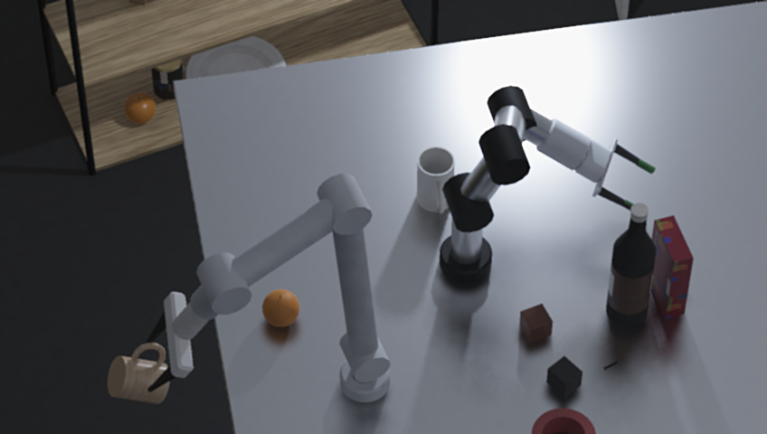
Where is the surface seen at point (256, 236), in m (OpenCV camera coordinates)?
(-0.235, 0.036, 5.002)

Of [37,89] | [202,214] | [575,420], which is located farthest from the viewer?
[37,89]

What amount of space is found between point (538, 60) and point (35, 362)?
54.12 inches

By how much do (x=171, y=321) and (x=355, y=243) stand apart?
32.9 cm

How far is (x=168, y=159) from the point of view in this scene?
244.89 inches

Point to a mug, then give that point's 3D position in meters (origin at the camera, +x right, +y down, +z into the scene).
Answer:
(137, 376), at (-0.409, 0.266, 4.496)

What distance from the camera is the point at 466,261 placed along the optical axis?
4916 mm

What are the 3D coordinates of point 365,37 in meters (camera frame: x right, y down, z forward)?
(-0.042, -0.428, 6.431)

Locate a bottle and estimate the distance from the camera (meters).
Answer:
(631, 271), 4.745 meters

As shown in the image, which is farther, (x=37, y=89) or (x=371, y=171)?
(x=37, y=89)

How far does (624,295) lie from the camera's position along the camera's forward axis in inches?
189.16

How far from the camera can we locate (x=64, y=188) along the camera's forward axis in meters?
6.168

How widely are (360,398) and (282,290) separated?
0.824ft

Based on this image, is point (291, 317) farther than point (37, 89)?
No

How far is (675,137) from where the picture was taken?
5.146m

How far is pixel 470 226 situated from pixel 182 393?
123.4 centimetres

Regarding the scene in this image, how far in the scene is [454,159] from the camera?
4972mm

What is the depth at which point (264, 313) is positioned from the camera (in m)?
4.850

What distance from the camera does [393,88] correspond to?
205.46 inches
